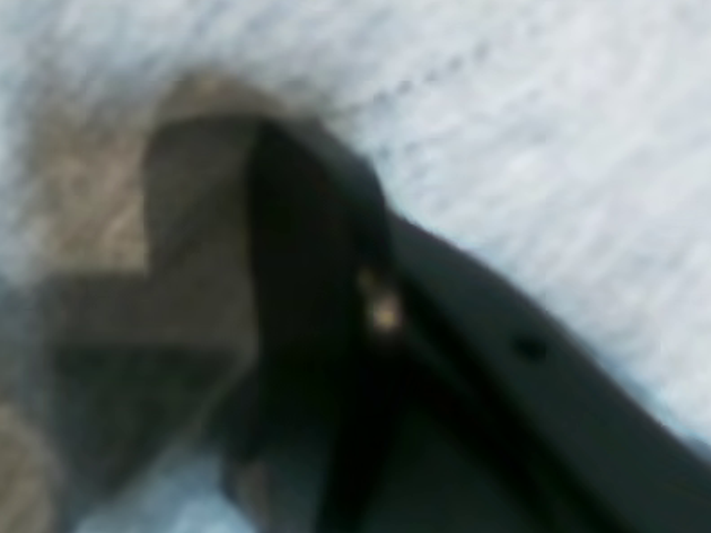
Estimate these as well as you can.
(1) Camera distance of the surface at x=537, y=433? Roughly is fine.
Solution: It's 7 cm away.
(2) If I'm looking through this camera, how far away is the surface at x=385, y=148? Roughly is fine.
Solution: About 12 cm from the camera.
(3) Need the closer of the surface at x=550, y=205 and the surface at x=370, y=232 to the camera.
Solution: Going with the surface at x=370, y=232.
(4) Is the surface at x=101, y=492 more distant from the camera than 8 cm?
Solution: Yes.
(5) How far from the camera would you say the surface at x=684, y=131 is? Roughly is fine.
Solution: Somewhere near 13 cm.
